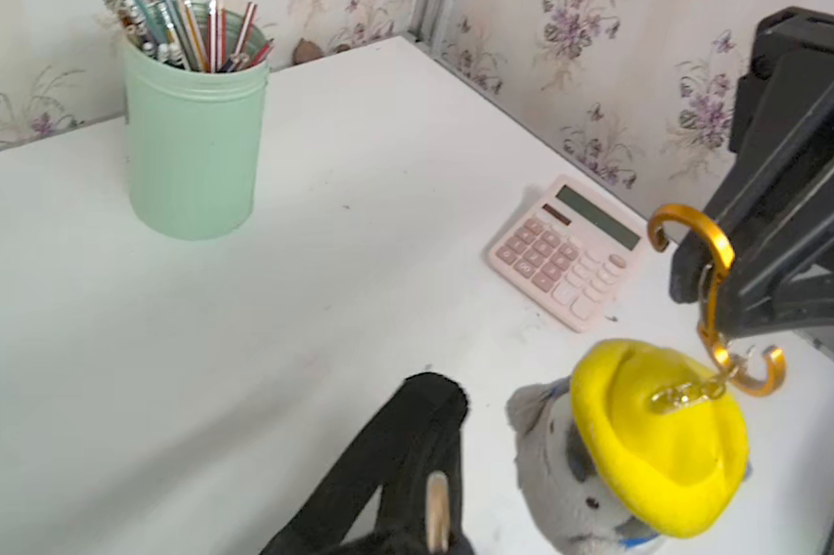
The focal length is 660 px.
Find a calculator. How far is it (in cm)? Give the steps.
Pixel: (566, 249)
Edge pixels: (523, 214), (616, 287)
Size in pixels = √((616 − 523)² + (287 − 214)²) = 118 px
Actual size ≈ 11.5 cm
Distance from the camera = focal length × actual size ÷ size in pixels = 660 × 11.5 ÷ 118 = 64.3 cm
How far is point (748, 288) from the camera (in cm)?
15.1
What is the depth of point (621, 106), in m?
0.850
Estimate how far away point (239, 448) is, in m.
0.449
